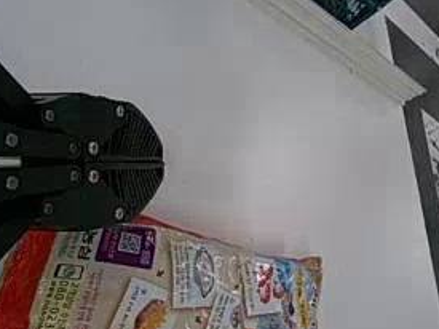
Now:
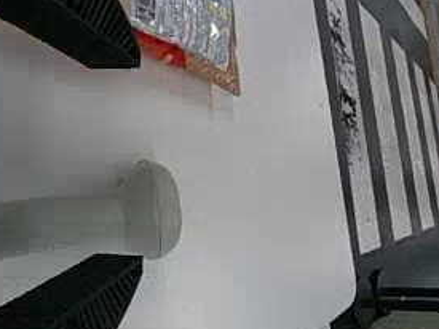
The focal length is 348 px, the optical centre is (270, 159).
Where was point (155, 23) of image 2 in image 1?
out of view
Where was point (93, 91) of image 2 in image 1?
out of view
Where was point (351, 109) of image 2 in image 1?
out of view
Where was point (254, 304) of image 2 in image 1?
out of view
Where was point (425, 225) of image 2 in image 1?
out of view
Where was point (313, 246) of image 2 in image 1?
out of view
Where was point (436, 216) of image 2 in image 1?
out of view
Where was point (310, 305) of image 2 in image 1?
out of view
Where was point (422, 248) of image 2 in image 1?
out of view
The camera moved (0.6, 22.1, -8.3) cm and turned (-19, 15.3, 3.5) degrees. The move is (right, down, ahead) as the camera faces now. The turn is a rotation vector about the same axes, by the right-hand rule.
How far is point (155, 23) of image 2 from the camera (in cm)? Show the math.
In image 1: out of view, so can't triangulate
Depth ≈ 27.4 cm
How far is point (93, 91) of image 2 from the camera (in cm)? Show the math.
In image 1: out of view, so can't triangulate
Depth ≈ 27.0 cm
